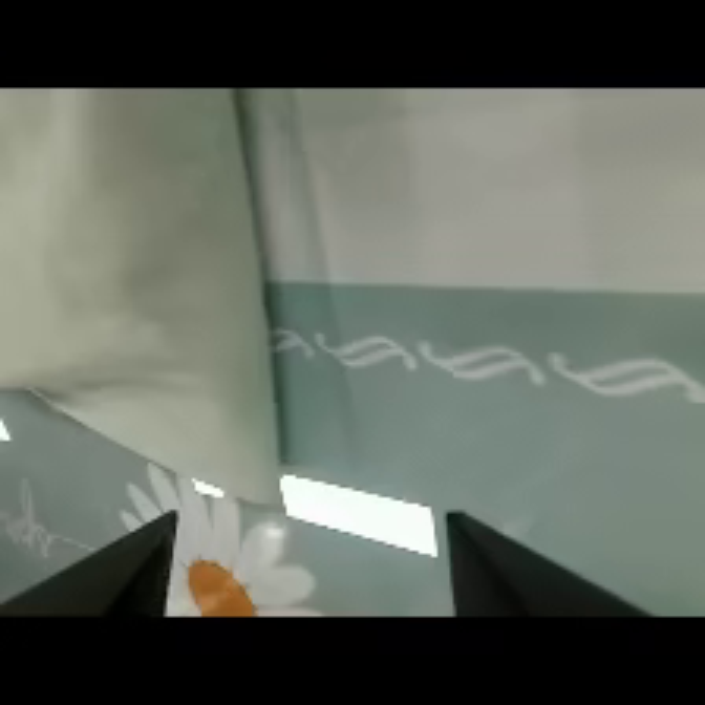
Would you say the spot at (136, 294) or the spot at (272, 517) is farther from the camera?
spot at (272, 517)
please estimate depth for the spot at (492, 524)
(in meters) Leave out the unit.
0.198
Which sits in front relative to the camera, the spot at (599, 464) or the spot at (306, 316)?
spot at (599, 464)
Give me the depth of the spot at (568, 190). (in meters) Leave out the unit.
0.157
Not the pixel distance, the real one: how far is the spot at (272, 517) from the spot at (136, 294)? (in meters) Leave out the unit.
0.093
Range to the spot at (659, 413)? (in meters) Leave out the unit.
0.160
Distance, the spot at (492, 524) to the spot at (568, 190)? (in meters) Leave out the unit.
0.090
